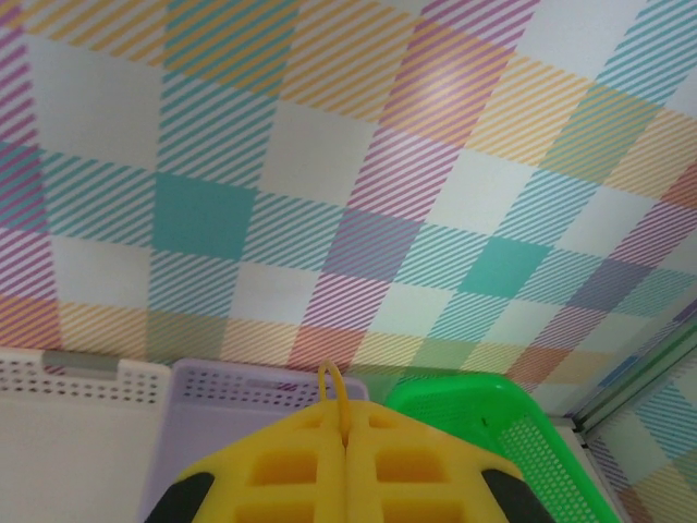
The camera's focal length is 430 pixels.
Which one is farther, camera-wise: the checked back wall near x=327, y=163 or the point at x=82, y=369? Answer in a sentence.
Of the checked back wall near x=327, y=163 and the point at x=82, y=369, the camera is farther from the point at x=82, y=369.
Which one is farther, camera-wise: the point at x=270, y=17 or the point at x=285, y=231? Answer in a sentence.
Of the point at x=270, y=17 and the point at x=285, y=231, the camera is farther from the point at x=285, y=231.
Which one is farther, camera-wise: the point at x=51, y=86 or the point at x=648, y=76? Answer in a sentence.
Of the point at x=51, y=86 and the point at x=648, y=76, the camera is farther from the point at x=648, y=76.
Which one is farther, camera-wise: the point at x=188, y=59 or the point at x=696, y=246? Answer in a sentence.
Of the point at x=188, y=59 and the point at x=696, y=246, the camera is farther from the point at x=696, y=246.
